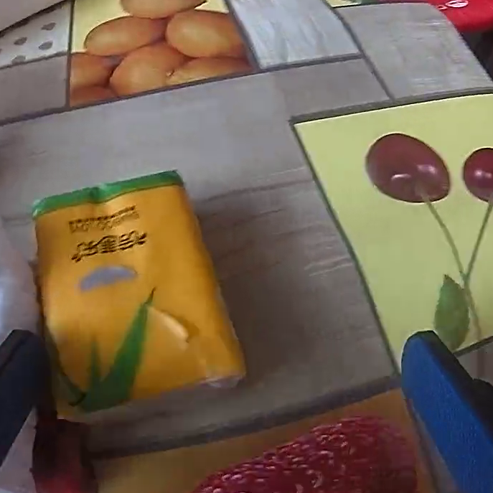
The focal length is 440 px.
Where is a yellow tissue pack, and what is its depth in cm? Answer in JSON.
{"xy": [139, 325], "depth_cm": 11.6}
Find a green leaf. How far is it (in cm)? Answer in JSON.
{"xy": [450, 322], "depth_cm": 14.3}
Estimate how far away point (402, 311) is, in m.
0.15
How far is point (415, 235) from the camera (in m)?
0.16
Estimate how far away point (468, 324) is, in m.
0.14
